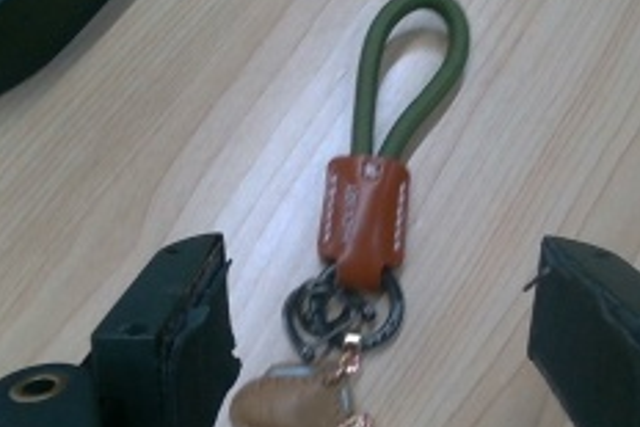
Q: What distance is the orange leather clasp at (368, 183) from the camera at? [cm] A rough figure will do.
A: 18 centimeters
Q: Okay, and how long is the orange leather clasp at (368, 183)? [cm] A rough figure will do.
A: 4 centimeters
